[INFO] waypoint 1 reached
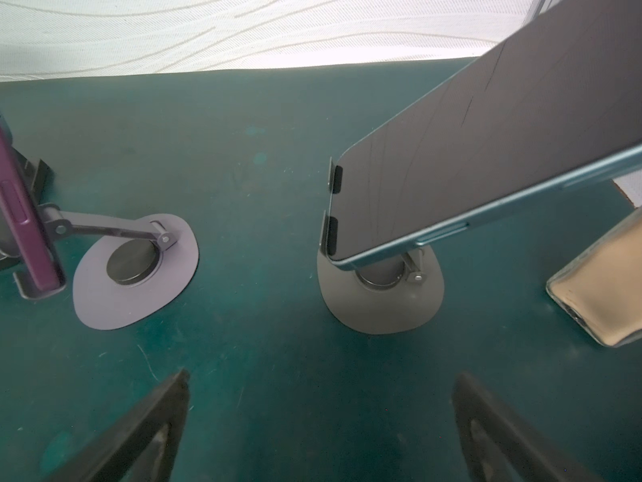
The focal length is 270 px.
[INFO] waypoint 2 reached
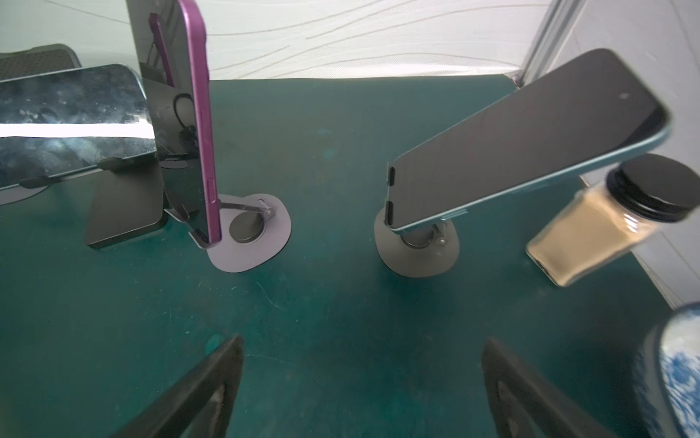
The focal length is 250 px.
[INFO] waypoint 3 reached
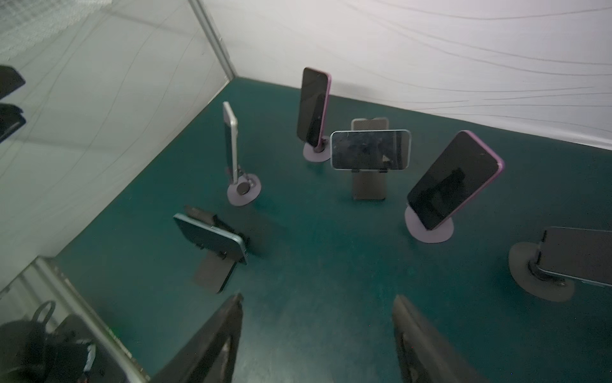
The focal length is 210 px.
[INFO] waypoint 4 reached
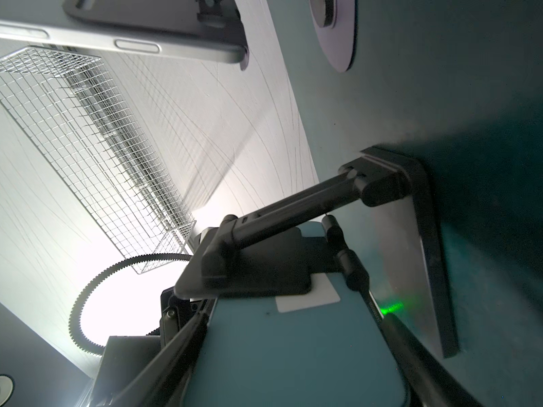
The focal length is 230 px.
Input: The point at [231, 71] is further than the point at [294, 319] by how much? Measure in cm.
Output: 39.2 centimetres
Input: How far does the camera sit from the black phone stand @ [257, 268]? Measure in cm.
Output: 12.3 centimetres
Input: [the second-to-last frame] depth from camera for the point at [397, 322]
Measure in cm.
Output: 8.2 centimetres
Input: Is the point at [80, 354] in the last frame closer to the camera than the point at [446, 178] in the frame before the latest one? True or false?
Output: false
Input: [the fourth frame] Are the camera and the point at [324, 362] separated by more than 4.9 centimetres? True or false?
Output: true
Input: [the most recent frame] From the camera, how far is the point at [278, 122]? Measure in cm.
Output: 53.4 centimetres
